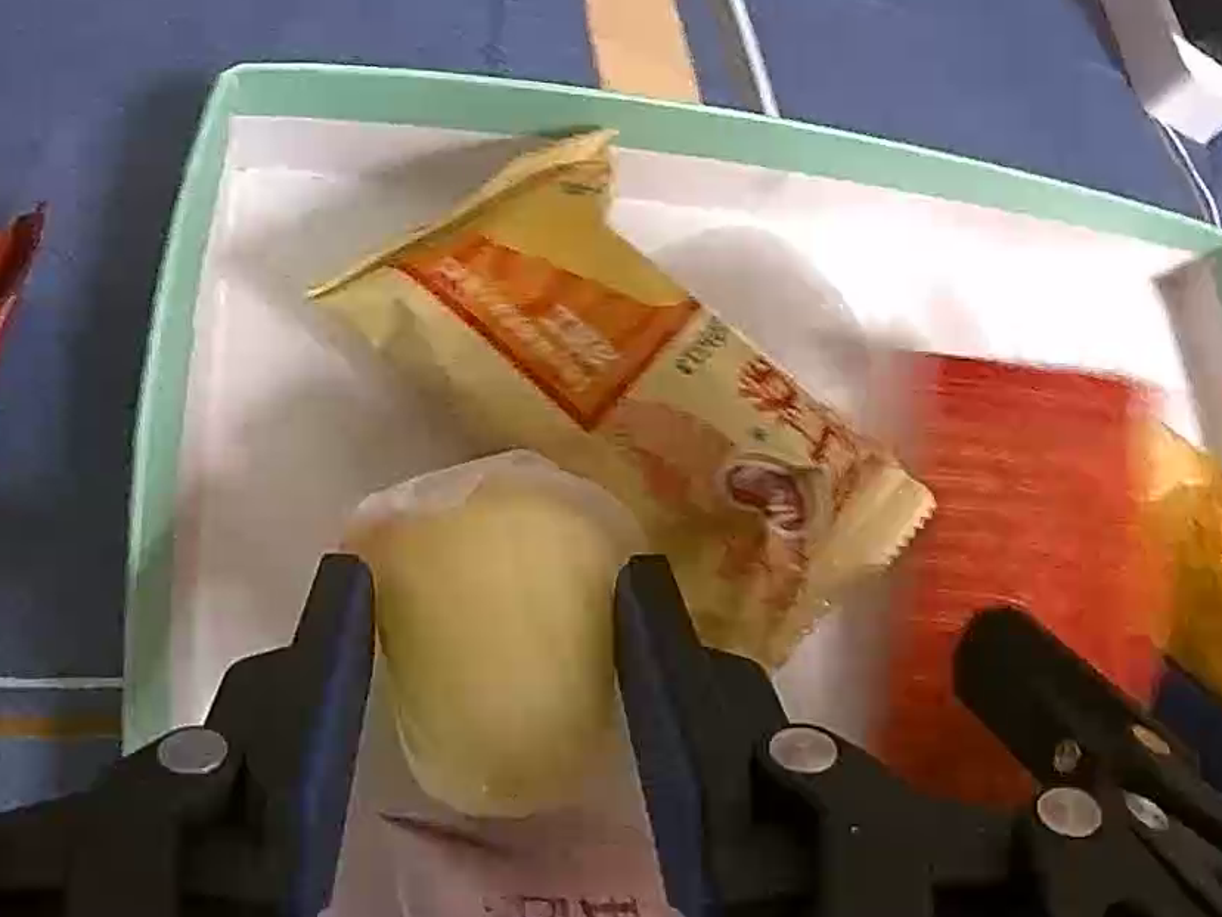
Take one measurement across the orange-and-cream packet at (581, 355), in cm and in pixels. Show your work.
Actual size ~ 8.8 cm
Edges: (451, 212), (821, 619)
Size in the image = sqrt((821 - 451)**2 + (619 - 212)**2) = 550 px
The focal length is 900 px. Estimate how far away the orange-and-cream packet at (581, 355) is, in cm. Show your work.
Depth = focal length * actual size / size in the image = 900 * 8.8 / 550 = 14.4 cm
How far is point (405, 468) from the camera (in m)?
0.16
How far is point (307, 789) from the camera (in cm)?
7.6
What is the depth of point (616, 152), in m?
0.18
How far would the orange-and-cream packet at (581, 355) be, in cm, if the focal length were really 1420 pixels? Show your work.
Depth = focal length * actual size / size in the image = 1420 * 8.8 / 550 = 22.7 cm
